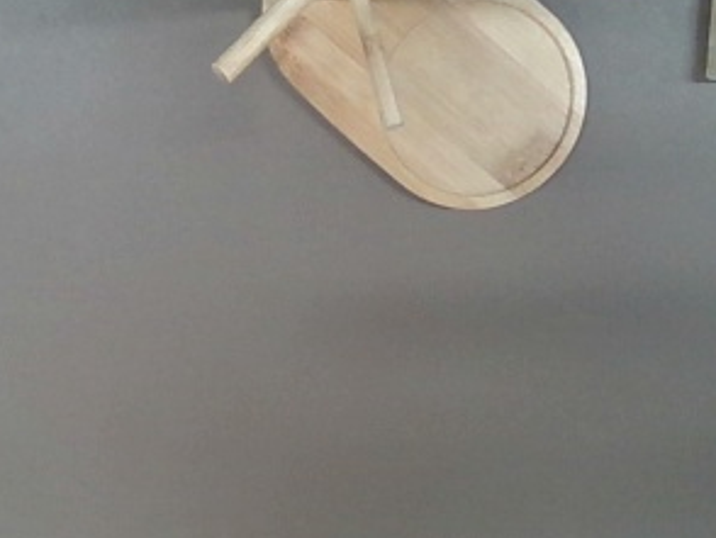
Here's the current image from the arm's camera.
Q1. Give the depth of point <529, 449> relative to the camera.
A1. Looks like 65.8 cm.

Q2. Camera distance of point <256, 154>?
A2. The camera is 59.9 cm from point <256, 154>.

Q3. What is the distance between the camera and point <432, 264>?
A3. It's roughly 62.6 cm from the lens.

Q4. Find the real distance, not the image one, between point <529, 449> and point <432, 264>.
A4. I'd say 14.4 cm.

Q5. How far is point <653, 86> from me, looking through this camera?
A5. About 62.3 cm.

